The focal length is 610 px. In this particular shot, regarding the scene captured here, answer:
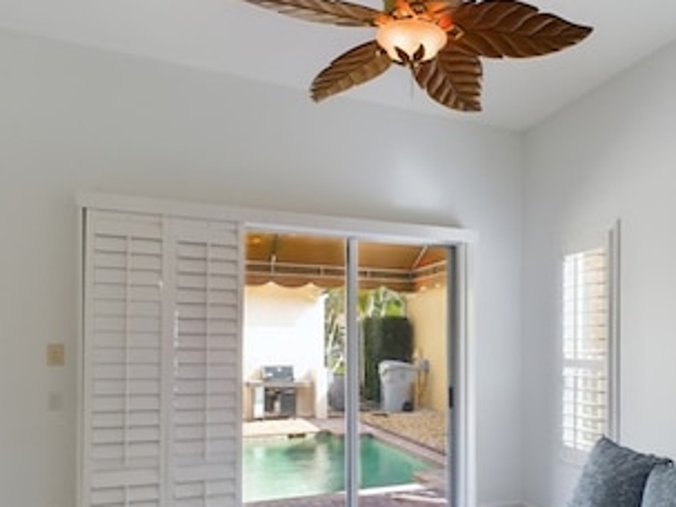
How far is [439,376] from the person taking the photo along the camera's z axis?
471cm

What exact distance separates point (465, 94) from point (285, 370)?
2680 mm

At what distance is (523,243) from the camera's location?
484cm

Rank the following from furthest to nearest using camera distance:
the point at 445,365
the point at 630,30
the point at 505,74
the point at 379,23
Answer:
the point at 445,365 > the point at 505,74 > the point at 630,30 > the point at 379,23

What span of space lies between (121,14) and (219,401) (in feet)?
7.45

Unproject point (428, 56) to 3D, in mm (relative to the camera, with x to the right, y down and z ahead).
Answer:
(311, -626, 2016)

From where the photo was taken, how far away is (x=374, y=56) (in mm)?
2317

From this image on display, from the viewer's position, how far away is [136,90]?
4236 mm

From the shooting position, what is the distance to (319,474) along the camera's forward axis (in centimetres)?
441

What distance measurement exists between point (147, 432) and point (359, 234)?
1.89 meters

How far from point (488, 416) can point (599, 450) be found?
1713mm

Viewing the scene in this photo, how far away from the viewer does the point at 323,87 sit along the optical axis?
8.22ft

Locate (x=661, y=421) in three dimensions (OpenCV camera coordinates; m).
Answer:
(1.89, 0.98, 3.16)

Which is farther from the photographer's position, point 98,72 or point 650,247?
point 98,72

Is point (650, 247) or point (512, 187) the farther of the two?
point (512, 187)

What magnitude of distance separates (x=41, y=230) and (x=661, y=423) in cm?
381

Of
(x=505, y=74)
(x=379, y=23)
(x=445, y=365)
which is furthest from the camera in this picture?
(x=445, y=365)

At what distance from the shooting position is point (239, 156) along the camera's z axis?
14.3 ft

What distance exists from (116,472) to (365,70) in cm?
279

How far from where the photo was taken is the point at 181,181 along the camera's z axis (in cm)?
423

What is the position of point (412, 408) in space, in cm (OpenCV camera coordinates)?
(60, 122, 462)

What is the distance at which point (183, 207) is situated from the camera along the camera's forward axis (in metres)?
4.05
